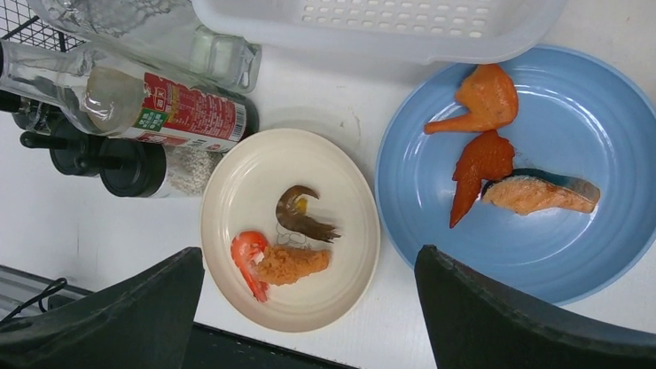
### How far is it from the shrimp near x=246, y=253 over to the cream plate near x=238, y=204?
5.3 centimeters.

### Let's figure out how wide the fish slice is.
3.1 centimeters.

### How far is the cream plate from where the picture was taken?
41.2 centimeters.

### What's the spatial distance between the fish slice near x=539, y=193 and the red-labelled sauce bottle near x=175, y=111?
28.6 centimeters.

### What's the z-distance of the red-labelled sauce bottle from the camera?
29.8 centimeters.

